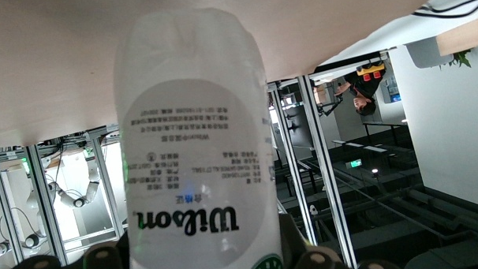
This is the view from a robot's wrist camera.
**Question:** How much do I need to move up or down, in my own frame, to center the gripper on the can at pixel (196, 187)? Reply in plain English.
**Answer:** Looking through the wrist camera, the vertical separation between the gripper's forward line and the can is 0.043 m up.

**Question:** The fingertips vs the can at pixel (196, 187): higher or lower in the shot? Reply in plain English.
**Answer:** In the shot, the fingertips appear lower than the can at pixel (196, 187).

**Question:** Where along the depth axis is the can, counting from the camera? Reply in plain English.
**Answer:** Relative to the camera, the can sits at a depth of 0.108 m.

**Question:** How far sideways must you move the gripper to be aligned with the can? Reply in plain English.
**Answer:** The TCP must translate sideways to align with the can, by 0.003 m left.

